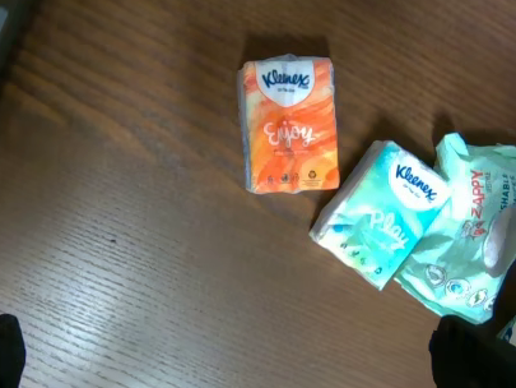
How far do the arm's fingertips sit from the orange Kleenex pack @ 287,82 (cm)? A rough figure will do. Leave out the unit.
17
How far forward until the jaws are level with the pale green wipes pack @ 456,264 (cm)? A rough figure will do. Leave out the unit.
13
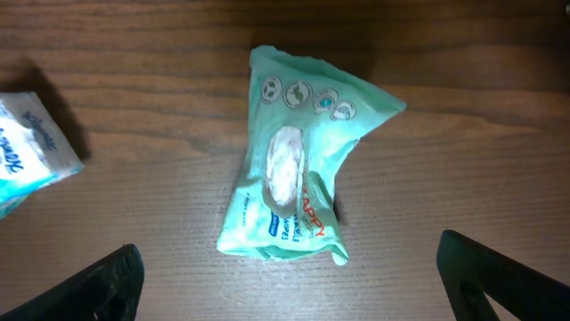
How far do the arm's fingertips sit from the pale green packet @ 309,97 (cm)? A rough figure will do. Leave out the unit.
8
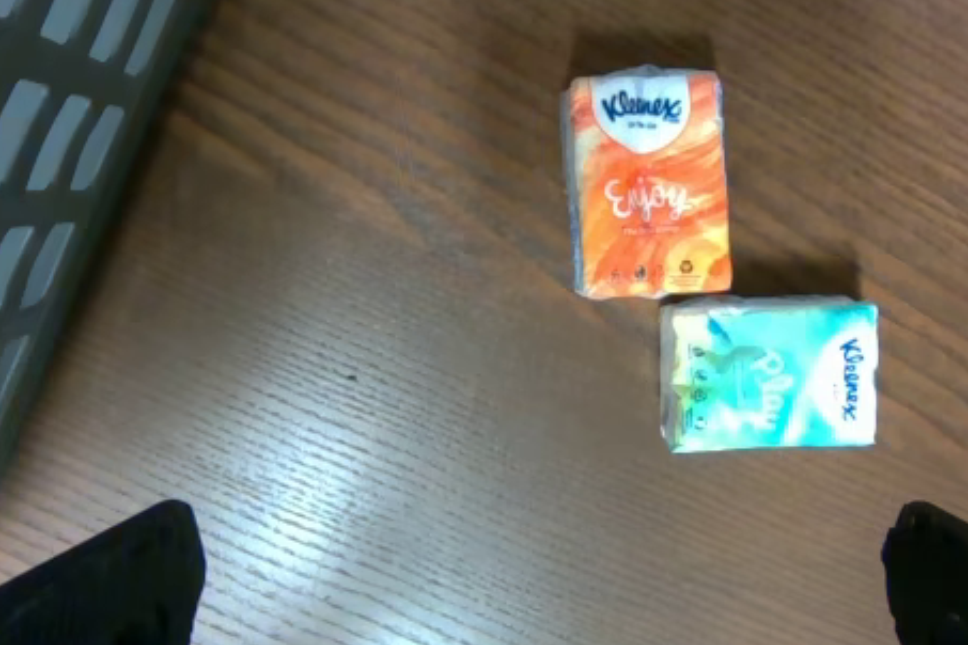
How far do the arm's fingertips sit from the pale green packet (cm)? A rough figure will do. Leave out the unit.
16
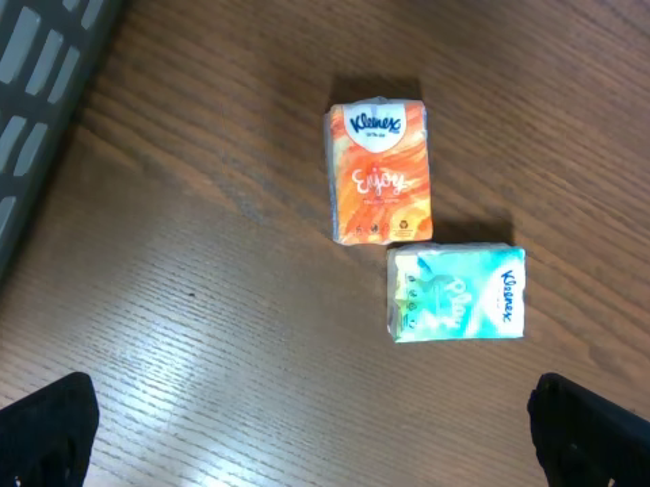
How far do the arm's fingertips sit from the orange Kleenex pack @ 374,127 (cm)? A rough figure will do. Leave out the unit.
17
